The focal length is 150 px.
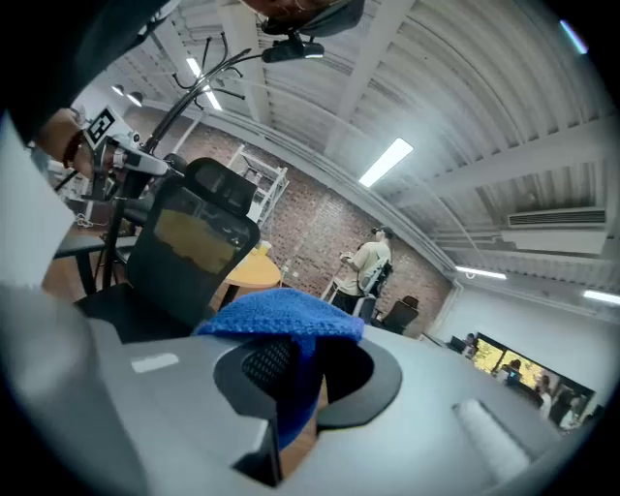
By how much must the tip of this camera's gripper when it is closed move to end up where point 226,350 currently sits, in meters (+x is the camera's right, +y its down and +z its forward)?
(-0.035, -0.003, -0.051)

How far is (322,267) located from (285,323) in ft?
9.24

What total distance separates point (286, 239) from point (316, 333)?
2.69m

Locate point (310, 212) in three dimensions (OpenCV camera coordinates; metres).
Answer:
(-0.060, -0.652, 2.794)

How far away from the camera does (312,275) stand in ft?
9.25

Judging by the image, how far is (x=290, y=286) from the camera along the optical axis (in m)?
2.73

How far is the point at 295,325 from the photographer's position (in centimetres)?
7.6

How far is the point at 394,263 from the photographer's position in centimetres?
280.2

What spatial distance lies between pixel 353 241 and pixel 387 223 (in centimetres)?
81.2

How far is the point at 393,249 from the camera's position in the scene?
2809 mm

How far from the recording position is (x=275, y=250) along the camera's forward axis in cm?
268.5

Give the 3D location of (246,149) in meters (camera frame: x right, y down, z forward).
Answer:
(-1.358, -1.960, 2.508)

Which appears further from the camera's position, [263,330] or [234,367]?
[263,330]

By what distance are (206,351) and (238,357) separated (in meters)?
0.02

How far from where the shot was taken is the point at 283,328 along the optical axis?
0.07m

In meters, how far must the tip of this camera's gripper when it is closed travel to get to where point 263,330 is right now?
0.04

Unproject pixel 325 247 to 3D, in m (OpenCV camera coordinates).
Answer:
(0.244, 0.025, 2.869)

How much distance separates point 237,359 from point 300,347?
0.04m

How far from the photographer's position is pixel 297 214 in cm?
275.2

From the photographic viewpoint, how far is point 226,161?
2.55 m

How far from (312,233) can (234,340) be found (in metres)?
2.76
